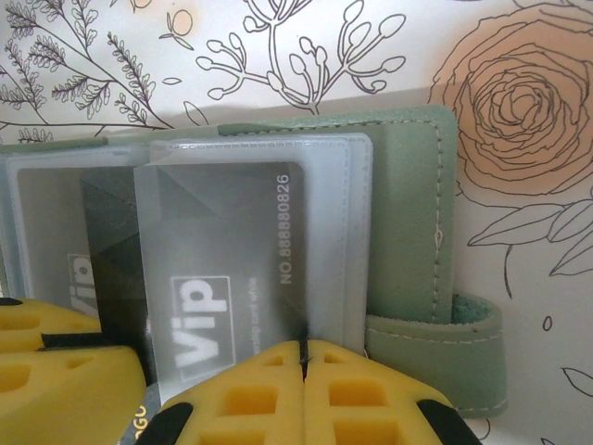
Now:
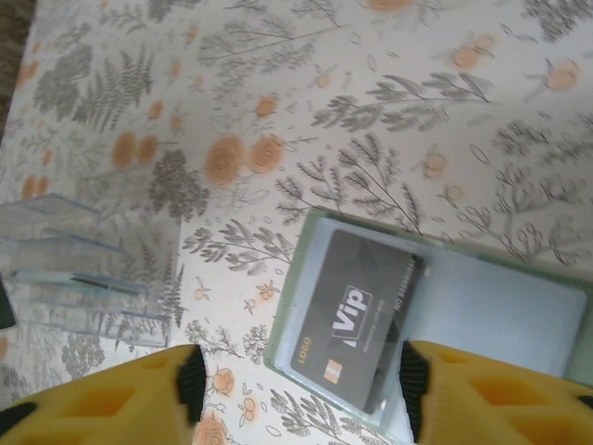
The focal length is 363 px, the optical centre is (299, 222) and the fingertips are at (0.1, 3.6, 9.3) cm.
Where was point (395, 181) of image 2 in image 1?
[96, 34]
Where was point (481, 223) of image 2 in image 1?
[234, 65]
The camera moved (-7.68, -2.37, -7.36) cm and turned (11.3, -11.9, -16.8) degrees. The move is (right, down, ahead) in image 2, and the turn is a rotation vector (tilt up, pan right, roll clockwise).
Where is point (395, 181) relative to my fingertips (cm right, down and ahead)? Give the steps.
Same point in image 1: (96, 34)
Lens distortion: small
Without the rotation = (96, 34) rotated by (-11.3, 11.9, 16.8) degrees = (240, 94)
Shift in x = 240 − 395 = -155 px
Pixels from centre = 240 − 299 = -59 px
Depth = (focal length × move right − pixels from centre × move ahead) / shift = (363 × (-7.68) − (-59) × (-7.36)) / (-155) = (-2787.84 − 434.24) / (-155) = -3222.08 / (-155) = 20.8 cm
Right of the camera = (x − centre x) × depth / focal length = (395 − 299) × 20.8 / 363 = 5.5 cm
Down from the camera = (y − centre y) × depth / focal length = (181 − 222) × 20.8 / 363 = -2.3 cm
From the fingertips = (right, down, depth) − fingertips = (5.5, -2.3, 20.8) − (0.1, 3.6, 9.3) = (5.4, -5.9, 11.5) cm
Is that point where the fingertips would close? no
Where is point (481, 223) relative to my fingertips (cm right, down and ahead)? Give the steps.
Same point in image 1: (234, 65)
Lens distortion: small
Without the rotation = (234, 65) rotated by (-11.3, 11.9, 16.8) degrees = (346, 144)
Shift in x = 346 − 481 = -135 px
Pixels from centre = 346 − 299 = 47 px
Depth = (focal length × move right − pixels from centre × move ahead) / shift = (363 × (-7.68) − 47 × (-7.36)) / (-135) = (-2787.84 − (-345.92)) / (-135) = -2441.92 / (-135) = 18.1 cm
Right of the camera = (x − centre x) × depth / focal length = (481 − 299) × 18.1 / 363 = 9.1 cm
Down from the camera = (y − centre y) × depth / focal length = (223 − 222) × 18.1 / 363 = 0.0 cm
From the fingertips = (right, down, depth) − fingertips = (9.1, 0.0, 18.1) − (0.1, 3.6, 9.3) = (9.0, -3.6, 8.8) cm
Is that point where the fingertips would close? no
